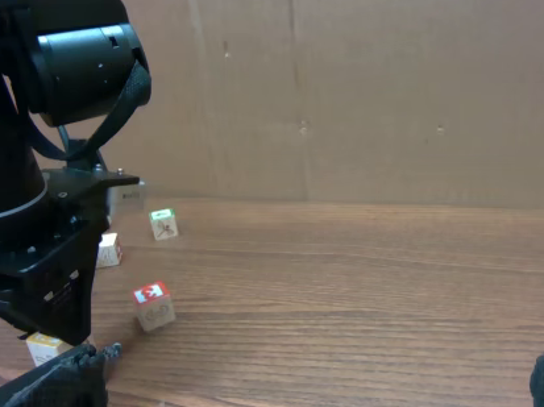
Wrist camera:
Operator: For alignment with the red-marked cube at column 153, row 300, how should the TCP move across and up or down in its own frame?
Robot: The gripper should go 16.4 centimetres left and 16.6 centimetres down.
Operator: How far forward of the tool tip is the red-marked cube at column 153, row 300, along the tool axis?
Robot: Around 25.1 centimetres to go.
